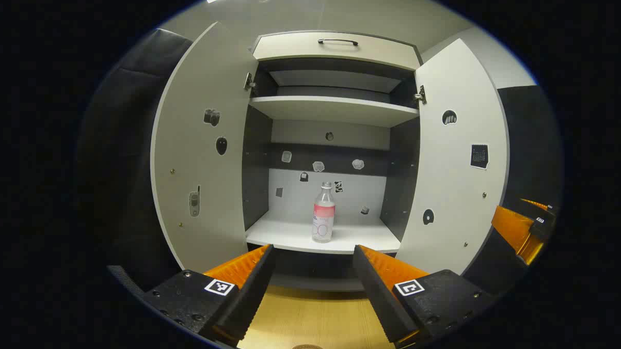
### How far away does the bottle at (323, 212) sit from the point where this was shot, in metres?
Its depth is about 0.428 metres.

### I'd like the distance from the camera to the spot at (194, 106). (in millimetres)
Maybe 195 millimetres.

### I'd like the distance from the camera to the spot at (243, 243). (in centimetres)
Its depth is about 40.3 centimetres.

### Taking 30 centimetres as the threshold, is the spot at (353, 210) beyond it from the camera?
yep

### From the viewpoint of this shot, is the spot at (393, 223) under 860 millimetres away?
yep

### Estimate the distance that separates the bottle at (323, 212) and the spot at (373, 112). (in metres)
The distance is about 0.352 metres.

